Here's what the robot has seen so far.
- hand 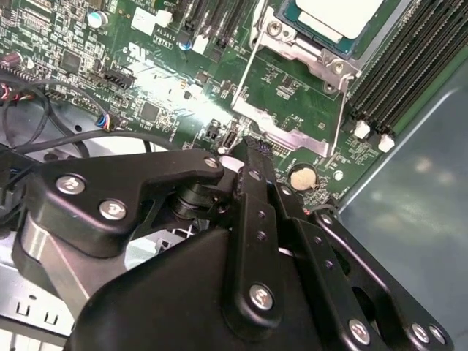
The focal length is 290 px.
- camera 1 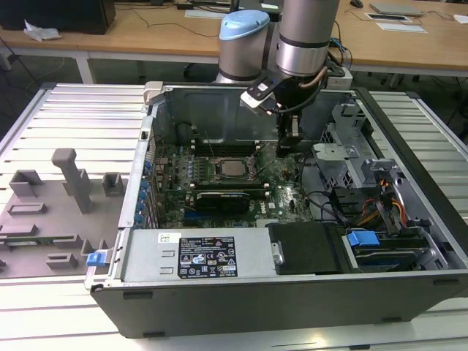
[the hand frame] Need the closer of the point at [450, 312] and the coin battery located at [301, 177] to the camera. the coin battery located at [301, 177]
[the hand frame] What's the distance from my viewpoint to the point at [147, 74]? 19.1 cm
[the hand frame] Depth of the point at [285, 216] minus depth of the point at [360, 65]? -7.1 cm
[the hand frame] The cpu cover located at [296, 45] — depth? 17.2 cm
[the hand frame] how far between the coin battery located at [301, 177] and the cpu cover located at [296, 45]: 9.3 cm
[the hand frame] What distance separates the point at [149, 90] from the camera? 19.7 cm
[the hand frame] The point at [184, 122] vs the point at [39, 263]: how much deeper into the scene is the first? 13.6 cm
